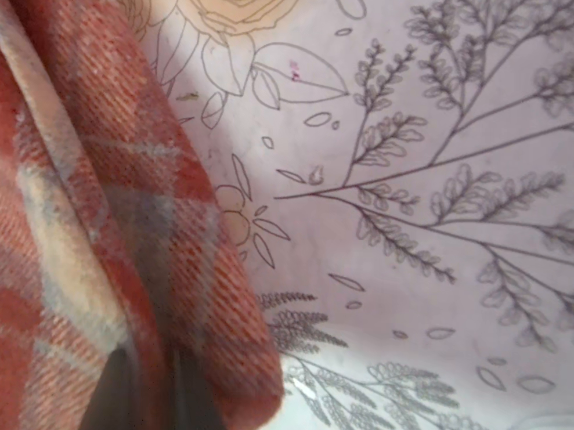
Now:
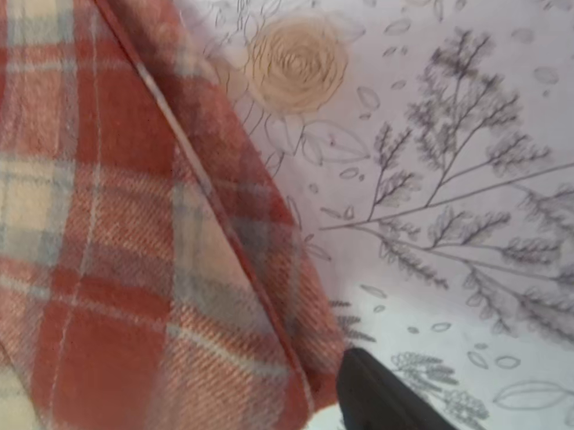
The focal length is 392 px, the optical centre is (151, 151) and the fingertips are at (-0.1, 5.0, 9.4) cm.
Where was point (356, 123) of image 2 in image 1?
[330, 43]
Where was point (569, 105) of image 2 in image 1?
out of view
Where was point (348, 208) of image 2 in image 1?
[316, 169]
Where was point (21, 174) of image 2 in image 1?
out of view
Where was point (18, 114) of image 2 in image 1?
out of view
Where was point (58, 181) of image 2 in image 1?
out of view
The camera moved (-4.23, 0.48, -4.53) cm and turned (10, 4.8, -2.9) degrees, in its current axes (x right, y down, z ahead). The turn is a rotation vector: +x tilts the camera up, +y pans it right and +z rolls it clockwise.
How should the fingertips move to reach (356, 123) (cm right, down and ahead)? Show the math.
Same point in image 1: (330, 43)
Lens distortion: small
Corrected for the turn = (330, 43) rotated by (-10, -4.8, 2.9) degrees = (290, 124)
Shift in x = 290 - 356 = -66 px
Pixels from centre = 290 - 151 = 139 px
Depth = (focal length * move right - pixels from centre * move ahead) / shift = (392 * (-4.23) - 139 * (-4.53)) / (-66) = (-1658.16 - (-629.67)) / (-66) = -1028.49 / (-66) = 15.6 cm
Right of the camera = (x - centre x) * depth / focal length = (356 - 151) * 15.6 / 392 = 8.2 cm
Down from the camera = (y - centre y) * depth / focal length = (123 - 151) * 15.6 / 392 = -1.1 cm
From the fingertips = (right, down, depth) - fingertips = (8.2, -1.1, 15.6) - (-0.1, 5.0, 9.4) = (8.3, -6.1, 6.2) cm
Between the fingers? no
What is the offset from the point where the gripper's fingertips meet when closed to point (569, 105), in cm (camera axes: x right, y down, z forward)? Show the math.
Same point in image 1: out of view, so can't triangulate
Depth: about 13.7 cm
Right of the camera = (x - centre x) * depth / focal length = (569 - 151) * 13.7 / 392 = 14.6 cm
Down from the camera = (y - centre y) * depth / focal length = (105 - 151) * 13.7 / 392 = -1.6 cm
From the fingertips = (right, down, depth) - fingertips = (14.6, -1.6, 13.7) - (-0.1, 5.0, 9.4) = (14.7, -6.6, 4.3) cm
Between the fingers? no
